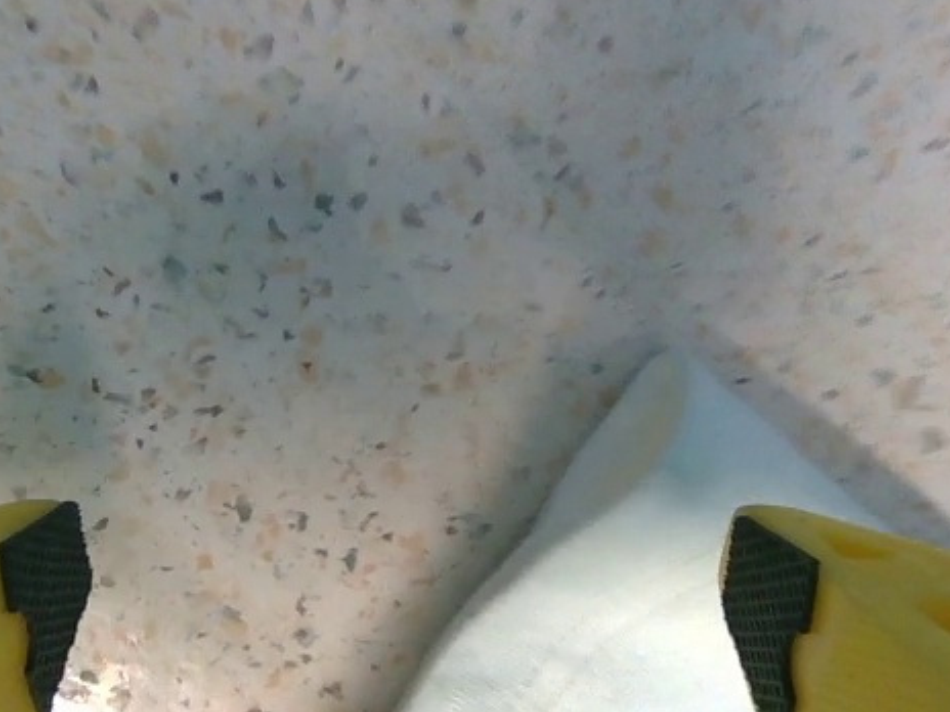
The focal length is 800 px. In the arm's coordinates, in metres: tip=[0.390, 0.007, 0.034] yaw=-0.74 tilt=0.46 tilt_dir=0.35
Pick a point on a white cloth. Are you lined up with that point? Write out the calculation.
White cloth: pixel (594, 641)
Where the gripper would land: (367, 485)
Error right in the image ≈ 0.033 m
Error up in the image ≈ -0.026 m
Image right, in the arm's axes = (cos(yaw), sin(yaw)) = (cos(-0.74), sin(-0.74)) = (0.738, -0.674)
Image up, in the arm's axes = (-sin(yaw), cos(yaw)) = (0.674, 0.738)
Move = error right × image right + error up × image up = 0.033 × (0.738, -0.674) + (-0.026) × (0.674, 0.738) = (0.007, -0.041) m
Goal = tip + move = (0.390, 0.007) + (0.007, -0.041) = (0.397, -0.034) m
Length of the move = √(0.007² + (-0.041)²) = 0.042 m
Lined up (within 0.02 m)? 0.042 ≥ 0.02, so no
